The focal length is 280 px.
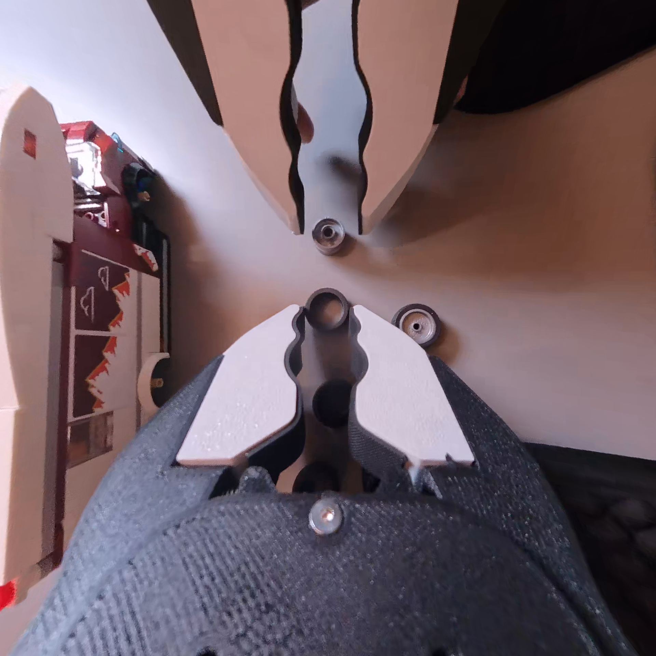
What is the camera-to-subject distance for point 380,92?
0.09 m

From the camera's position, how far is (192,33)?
79 millimetres

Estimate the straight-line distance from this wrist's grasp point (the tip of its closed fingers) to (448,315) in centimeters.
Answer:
6.7

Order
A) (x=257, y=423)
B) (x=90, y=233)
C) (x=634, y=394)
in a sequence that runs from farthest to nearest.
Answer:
(x=634, y=394), (x=90, y=233), (x=257, y=423)

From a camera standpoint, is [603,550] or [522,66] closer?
[603,550]

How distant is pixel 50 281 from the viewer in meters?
0.09

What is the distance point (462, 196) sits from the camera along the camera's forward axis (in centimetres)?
15.5

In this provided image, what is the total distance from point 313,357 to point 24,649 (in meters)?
0.12

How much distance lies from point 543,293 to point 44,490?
0.23 m

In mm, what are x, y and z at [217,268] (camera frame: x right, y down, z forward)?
(-64, -35, 160)

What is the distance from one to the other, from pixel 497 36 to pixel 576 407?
0.19 metres

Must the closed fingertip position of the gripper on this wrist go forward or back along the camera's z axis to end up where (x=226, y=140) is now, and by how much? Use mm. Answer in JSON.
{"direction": "forward", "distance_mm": 21}

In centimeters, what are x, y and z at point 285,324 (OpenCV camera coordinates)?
(-1.7, -0.1, 11.1)

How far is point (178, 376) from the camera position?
15.6cm

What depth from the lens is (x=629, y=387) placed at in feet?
0.46

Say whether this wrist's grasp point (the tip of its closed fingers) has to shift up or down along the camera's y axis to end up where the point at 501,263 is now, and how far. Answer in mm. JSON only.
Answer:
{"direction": "up", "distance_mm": 26}

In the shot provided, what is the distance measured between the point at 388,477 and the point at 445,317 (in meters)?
0.11

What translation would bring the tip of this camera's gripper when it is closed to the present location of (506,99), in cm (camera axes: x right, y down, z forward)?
(9.8, -11.6, 0.6)

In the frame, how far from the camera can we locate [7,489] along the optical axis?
0.261 feet

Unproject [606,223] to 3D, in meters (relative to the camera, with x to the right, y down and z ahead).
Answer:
(0.151, -0.057, 0.149)

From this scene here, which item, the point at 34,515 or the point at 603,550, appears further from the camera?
the point at 603,550

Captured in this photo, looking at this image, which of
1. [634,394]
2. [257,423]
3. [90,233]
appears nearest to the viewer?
[257,423]

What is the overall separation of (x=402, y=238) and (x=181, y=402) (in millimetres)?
134

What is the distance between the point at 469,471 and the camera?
0.201 feet

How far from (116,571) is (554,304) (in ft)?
0.63

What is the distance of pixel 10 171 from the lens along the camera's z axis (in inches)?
3.30
